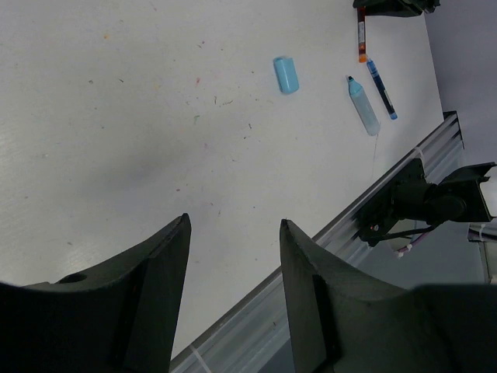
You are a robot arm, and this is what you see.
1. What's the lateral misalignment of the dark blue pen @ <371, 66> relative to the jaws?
20 centimetres right
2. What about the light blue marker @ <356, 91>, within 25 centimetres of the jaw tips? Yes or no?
No
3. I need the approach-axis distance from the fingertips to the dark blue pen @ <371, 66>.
37 centimetres
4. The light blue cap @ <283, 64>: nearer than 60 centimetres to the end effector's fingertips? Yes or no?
Yes
